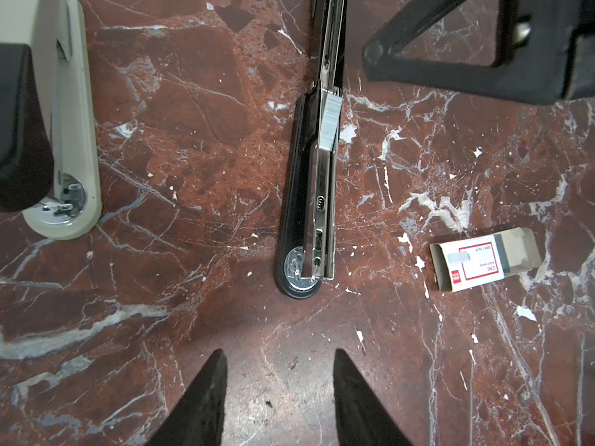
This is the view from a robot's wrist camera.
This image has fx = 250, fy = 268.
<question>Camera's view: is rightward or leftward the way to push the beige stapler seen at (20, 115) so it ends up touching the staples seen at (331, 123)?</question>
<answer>Rightward.</answer>
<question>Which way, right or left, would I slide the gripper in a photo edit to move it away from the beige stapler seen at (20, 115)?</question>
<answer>Right.</answer>
